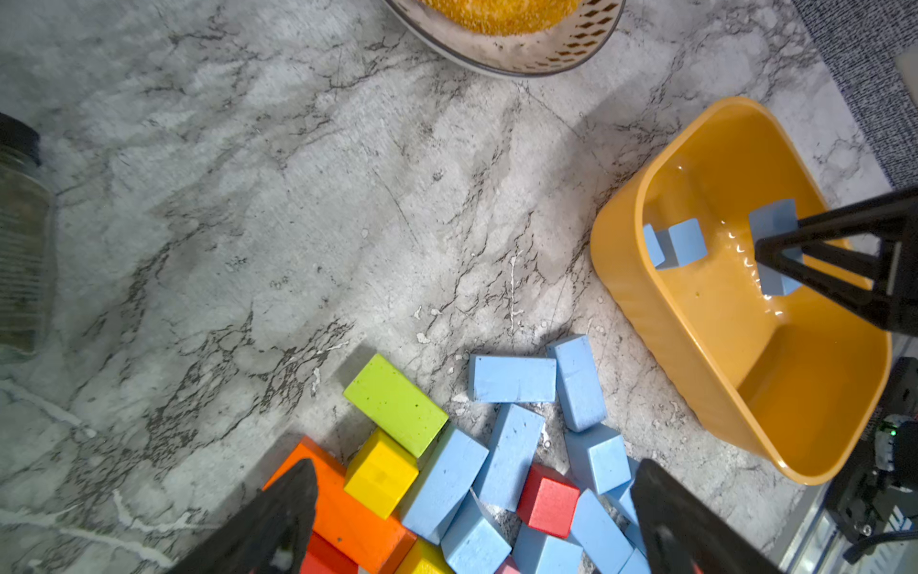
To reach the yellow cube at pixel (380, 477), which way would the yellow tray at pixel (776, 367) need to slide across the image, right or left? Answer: left
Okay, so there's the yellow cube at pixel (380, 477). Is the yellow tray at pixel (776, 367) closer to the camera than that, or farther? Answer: farther
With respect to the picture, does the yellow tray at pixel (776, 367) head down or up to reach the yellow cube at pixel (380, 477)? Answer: down
